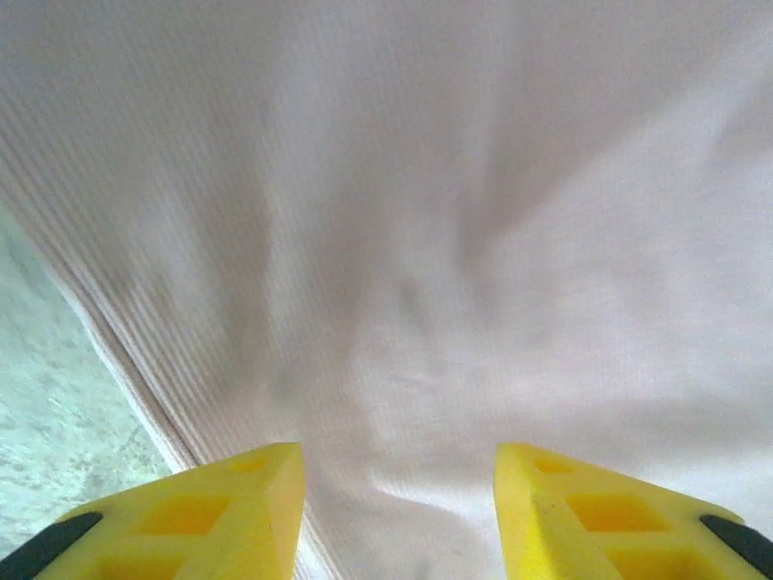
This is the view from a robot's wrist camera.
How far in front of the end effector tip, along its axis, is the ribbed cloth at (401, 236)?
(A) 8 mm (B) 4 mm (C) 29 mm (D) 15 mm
(C)
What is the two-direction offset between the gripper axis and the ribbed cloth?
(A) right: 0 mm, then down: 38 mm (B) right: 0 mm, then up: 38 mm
(B)
